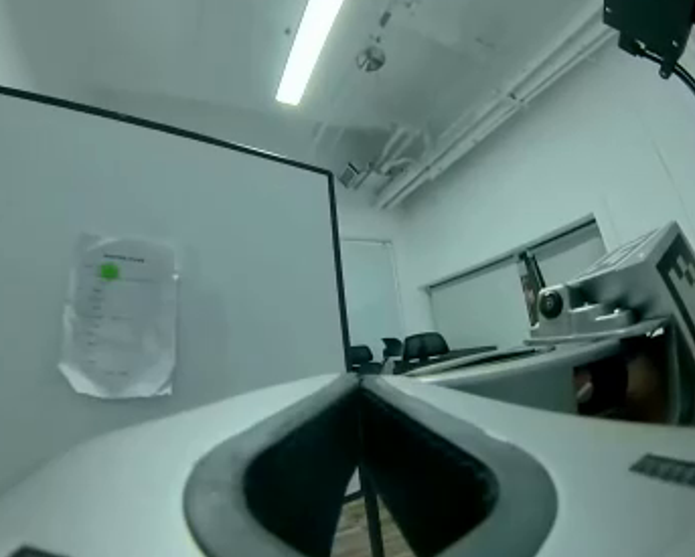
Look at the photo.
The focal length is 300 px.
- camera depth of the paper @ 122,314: 1.6 ft
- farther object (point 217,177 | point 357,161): point 357,161
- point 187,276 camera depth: 1.9 ft
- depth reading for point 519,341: 8.3 ft
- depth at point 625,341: 0.4 ft
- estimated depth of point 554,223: 6.9 ft
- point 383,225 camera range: 12.3 ft
